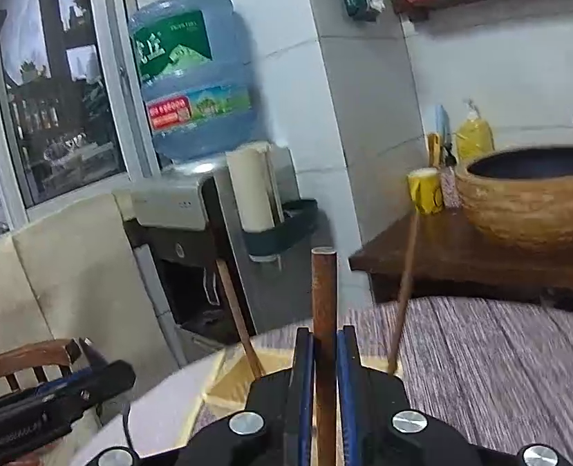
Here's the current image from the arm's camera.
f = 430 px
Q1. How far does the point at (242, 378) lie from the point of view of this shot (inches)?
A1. 13.5 inches

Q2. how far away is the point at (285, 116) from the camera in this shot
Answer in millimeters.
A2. 993 millimeters

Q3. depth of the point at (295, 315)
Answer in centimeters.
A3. 106.7 centimeters

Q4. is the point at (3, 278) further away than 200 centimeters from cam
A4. nope

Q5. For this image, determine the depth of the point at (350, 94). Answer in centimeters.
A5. 93.4 centimeters

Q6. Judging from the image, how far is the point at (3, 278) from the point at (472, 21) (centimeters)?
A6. 134.5 centimeters

